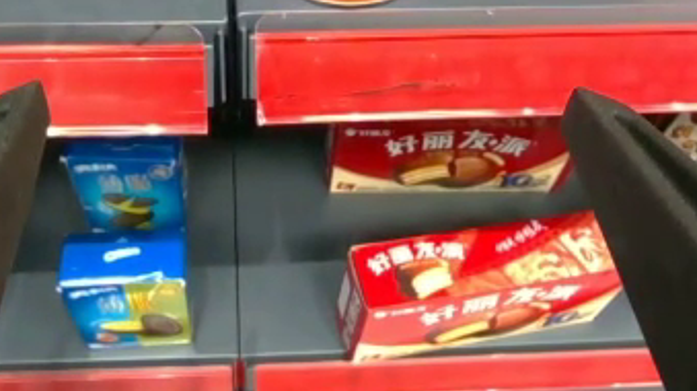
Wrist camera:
Of pixel (138, 149) and pixel (305, 326), the one nearer the lens is pixel (138, 149).
Along the camera's viewing axis, pixel (87, 95) is 26.4 cm out.
Straight-line distance, pixel (305, 326) to pixel (258, 198): 13.0 cm.
Measured from the camera, pixel (465, 352) is 58.3 cm away.
Pixel (87, 95) and pixel (138, 149) are 23.5 cm apart.
Pixel (367, 293) is at a depth of 50.5 cm.
Comparing how far pixel (258, 198) and pixel (430, 324) are from the camera, the nearer is pixel (430, 324).
